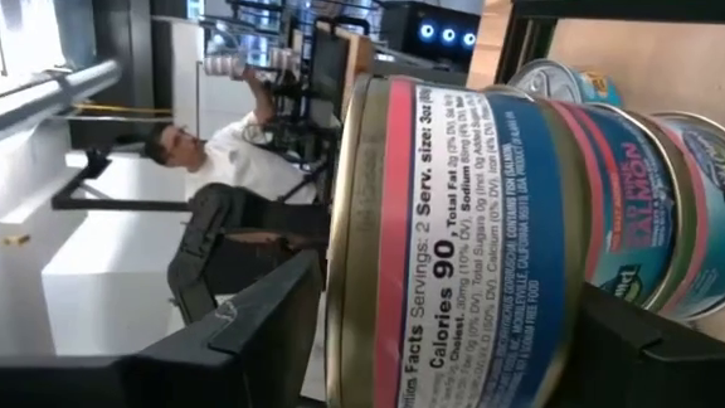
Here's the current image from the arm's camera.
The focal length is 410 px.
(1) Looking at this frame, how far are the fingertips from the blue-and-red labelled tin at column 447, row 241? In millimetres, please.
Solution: Estimated at 36 millimetres.
